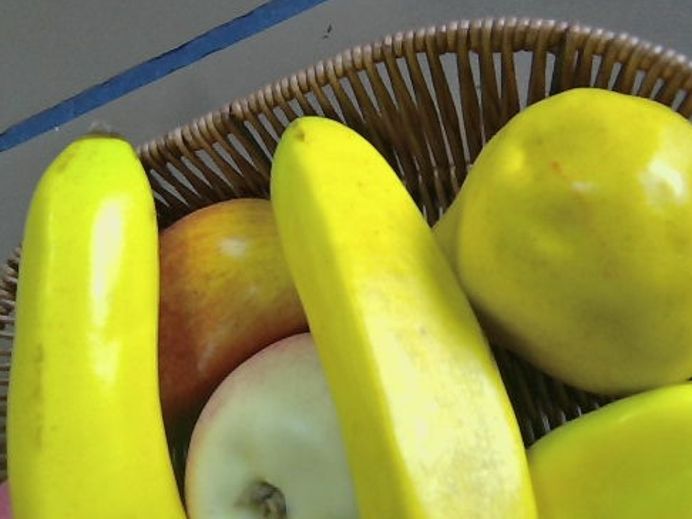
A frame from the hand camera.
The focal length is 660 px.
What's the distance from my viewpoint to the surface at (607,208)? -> 136 mm
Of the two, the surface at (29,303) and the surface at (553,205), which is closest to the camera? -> the surface at (553,205)
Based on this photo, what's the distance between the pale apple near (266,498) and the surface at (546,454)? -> 71 mm
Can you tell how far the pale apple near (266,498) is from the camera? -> 169 mm
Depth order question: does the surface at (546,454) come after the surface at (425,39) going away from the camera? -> no
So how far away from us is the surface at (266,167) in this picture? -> 231 mm
